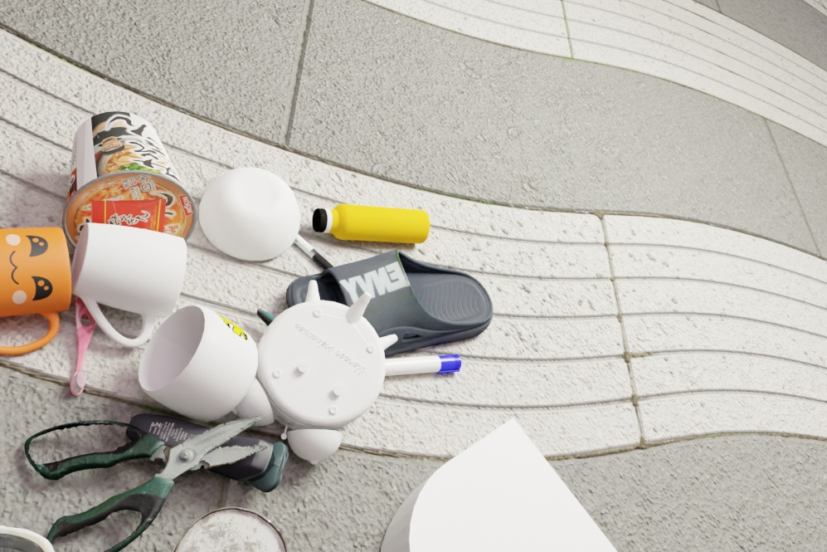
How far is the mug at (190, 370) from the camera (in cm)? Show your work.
Edges: (151, 337), (247, 392)
Physical size parallel to the image plane ~ 10.1 cm
Size in pixels = sqrt((247 - 151)**2 + (392 - 337)**2) = 111 px
Focal length ~ 760 px
Distance from the camera = focal length * physical size / size in pixels = 760 * 10.1 / 111 = 69.2 cm
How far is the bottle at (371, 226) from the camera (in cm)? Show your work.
Edges: (312, 219), (430, 227)
Physical size parallel to the image plane ~ 14.4 cm
Size in pixels = sqrt((430 - 312)**2 + (227 - 219)**2) = 118 px
Distance from the camera = focal length * physical size / size in pixels = 760 * 14.4 / 118 = 92.7 cm
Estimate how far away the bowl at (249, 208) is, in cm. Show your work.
Edges: (198, 214), (300, 214)
Physical size parallel to the image plane ~ 11.4 cm
Size in pixels = 300 - 198 = 102 px
Distance from the camera = focal length * physical size / size in pixels = 760 * 11.4 / 102 = 84.9 cm
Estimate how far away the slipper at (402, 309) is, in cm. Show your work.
Edges: (287, 290), (491, 318)
Physical size parallel to the image plane ~ 23.3 cm
Size in pixels = sqrt((491 - 287)**2 + (318 - 290)**2) = 206 px
Distance from the camera = focal length * physical size / size in pixels = 760 * 23.3 / 206 = 86.0 cm
